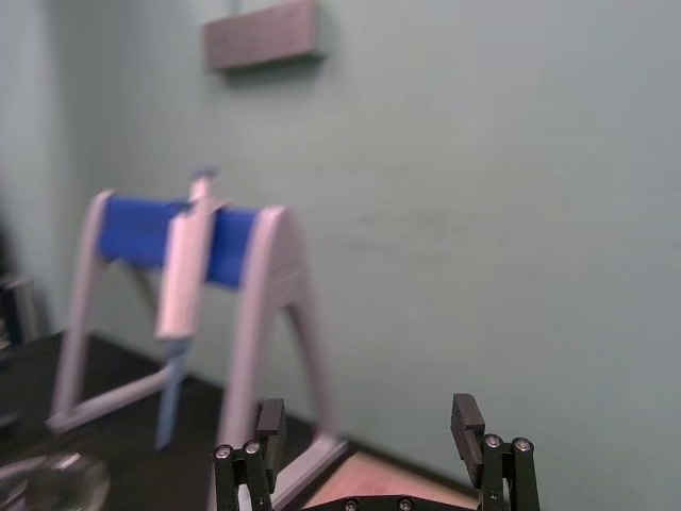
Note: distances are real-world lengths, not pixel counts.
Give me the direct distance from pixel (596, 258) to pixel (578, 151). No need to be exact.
144 mm
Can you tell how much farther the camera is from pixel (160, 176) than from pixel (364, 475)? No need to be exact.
650 mm
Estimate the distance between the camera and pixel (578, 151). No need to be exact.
547 mm
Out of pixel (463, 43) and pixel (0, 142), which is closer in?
Pixel (463, 43)
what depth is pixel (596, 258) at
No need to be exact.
559 mm
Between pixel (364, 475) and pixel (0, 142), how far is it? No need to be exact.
1689 mm
